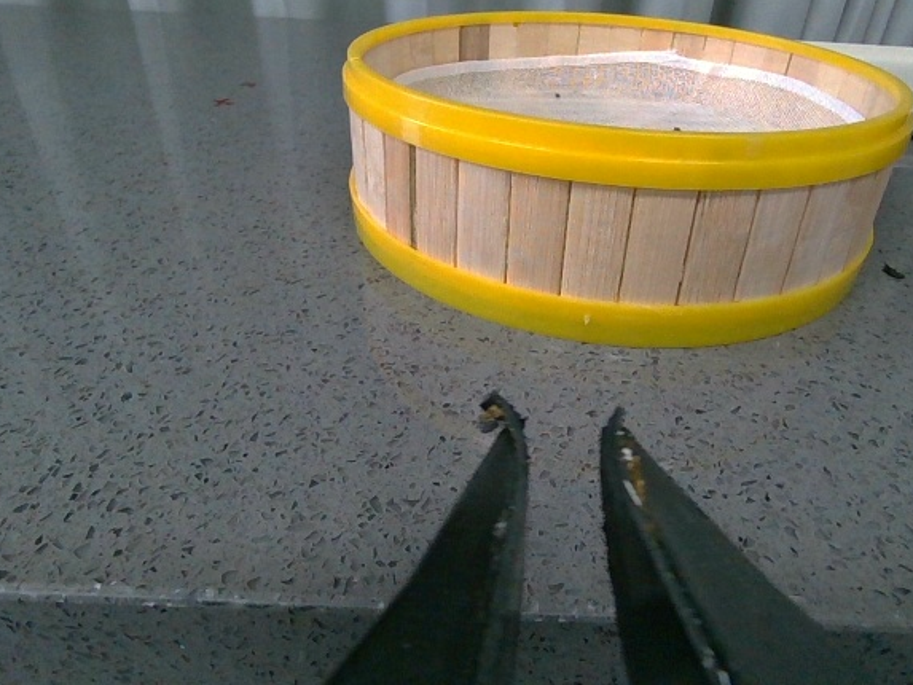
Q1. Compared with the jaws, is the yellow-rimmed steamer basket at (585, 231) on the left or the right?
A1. right

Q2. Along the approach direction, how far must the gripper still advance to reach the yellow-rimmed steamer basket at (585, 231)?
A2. 91 mm

